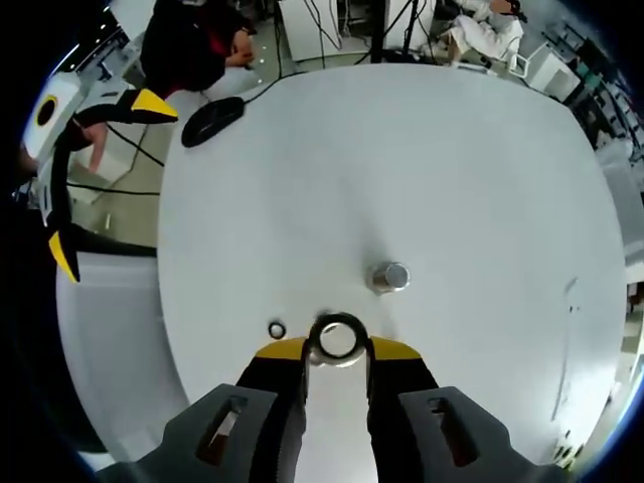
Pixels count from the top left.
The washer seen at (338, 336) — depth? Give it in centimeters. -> Approximately 18.8 centimeters
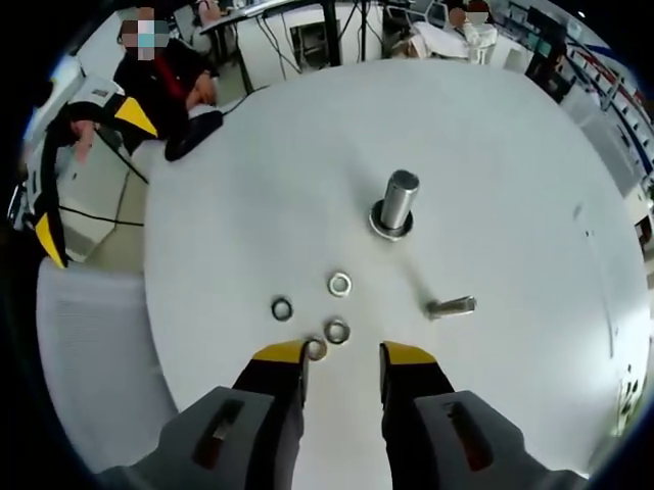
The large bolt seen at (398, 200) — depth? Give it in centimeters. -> Approximately 12.9 centimeters
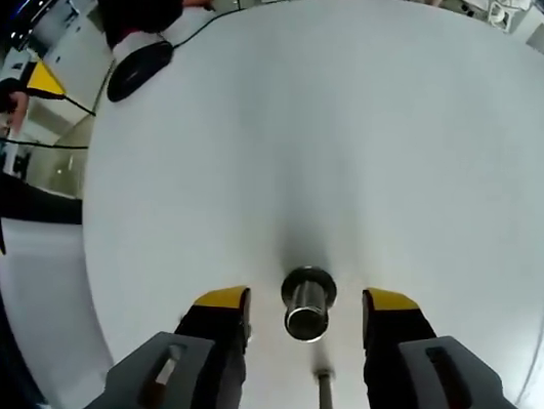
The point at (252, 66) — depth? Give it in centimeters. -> Approximately 17.9 centimeters
